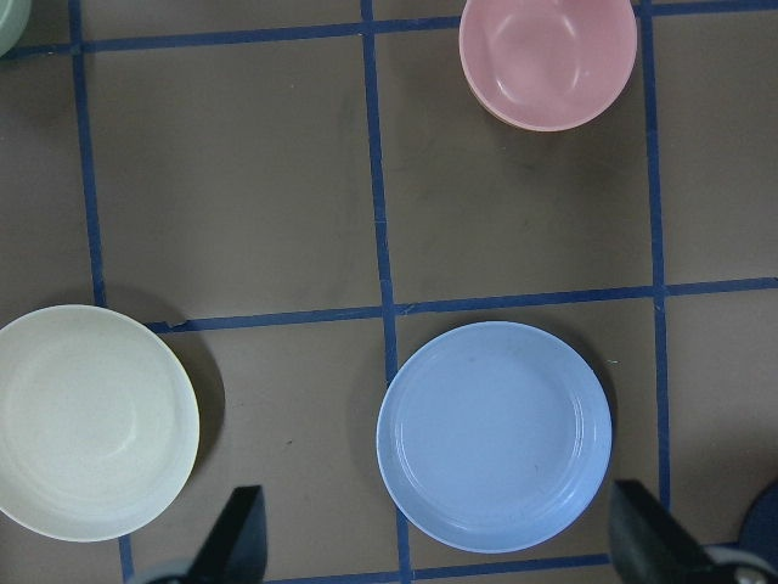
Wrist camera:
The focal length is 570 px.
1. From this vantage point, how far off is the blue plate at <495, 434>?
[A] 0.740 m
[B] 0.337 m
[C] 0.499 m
C
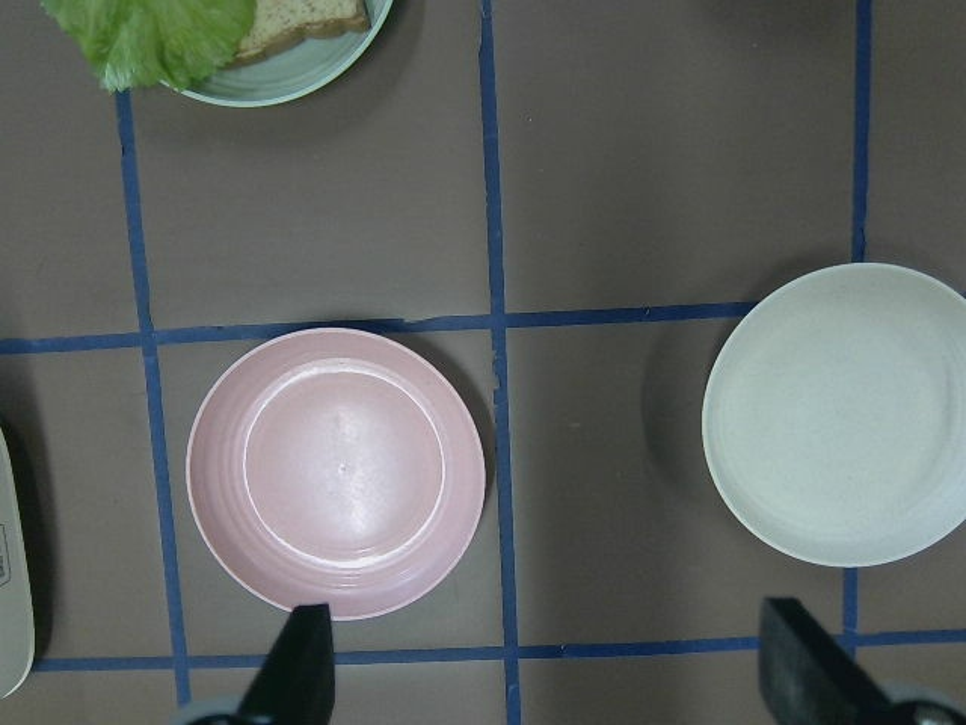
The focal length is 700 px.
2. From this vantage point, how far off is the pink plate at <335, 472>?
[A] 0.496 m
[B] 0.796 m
A
